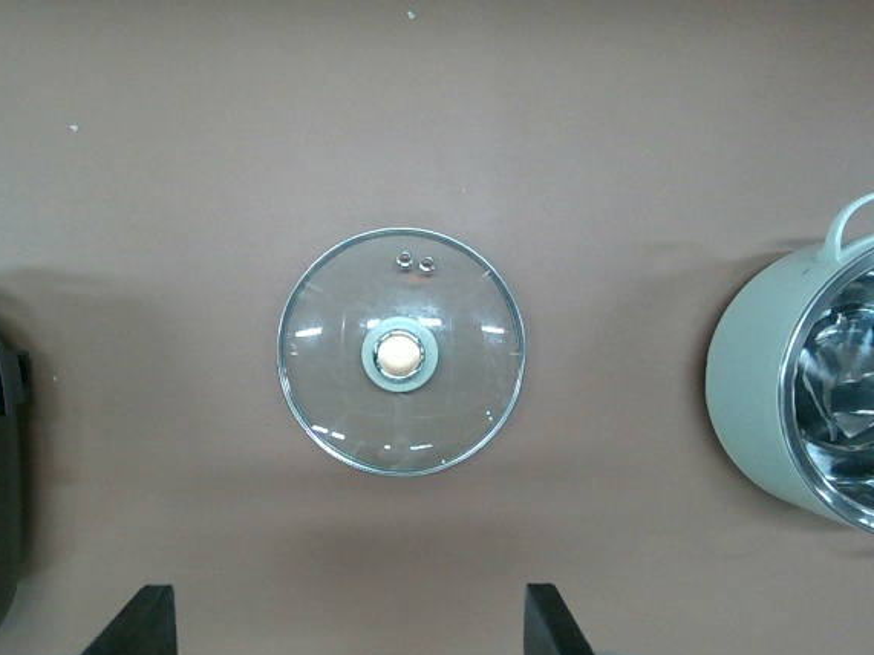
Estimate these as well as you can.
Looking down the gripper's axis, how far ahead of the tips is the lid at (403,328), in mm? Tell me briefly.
I'd say 389 mm.
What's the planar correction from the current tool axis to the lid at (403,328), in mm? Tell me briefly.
Roughly 23 mm to the right and 70 mm up.
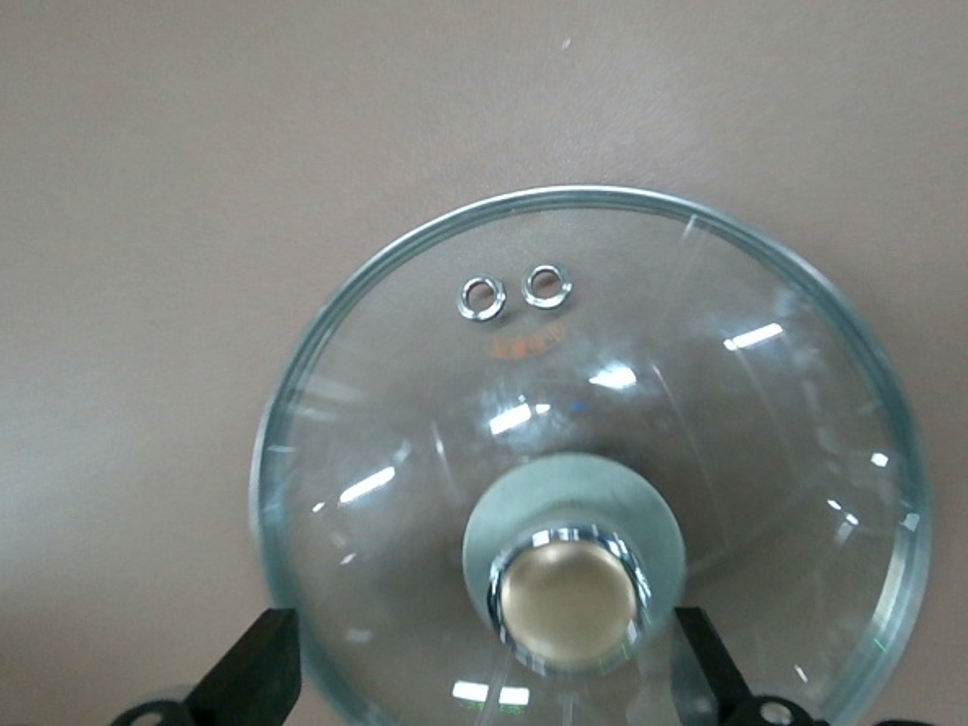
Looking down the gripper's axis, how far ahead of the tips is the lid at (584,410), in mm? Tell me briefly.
I'd say 64 mm.
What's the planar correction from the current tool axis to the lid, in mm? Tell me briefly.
Roughly 31 mm to the right and 48 mm up.
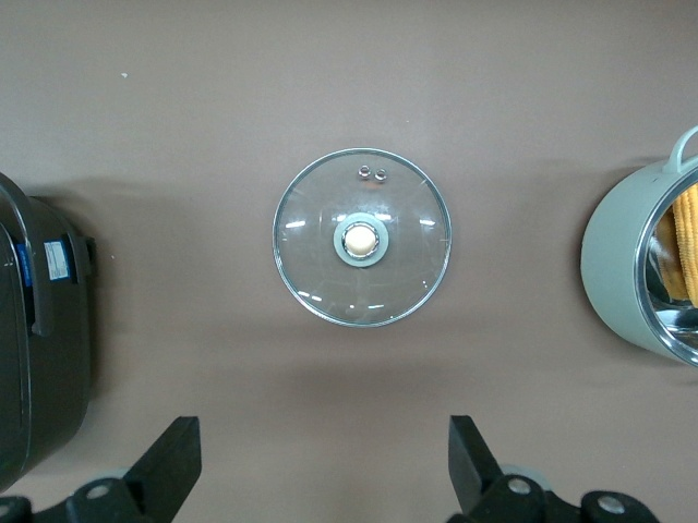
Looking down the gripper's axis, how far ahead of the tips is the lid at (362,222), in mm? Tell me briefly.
I'd say 382 mm.
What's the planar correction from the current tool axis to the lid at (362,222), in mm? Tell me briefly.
Roughly 23 mm to the right and 84 mm up.
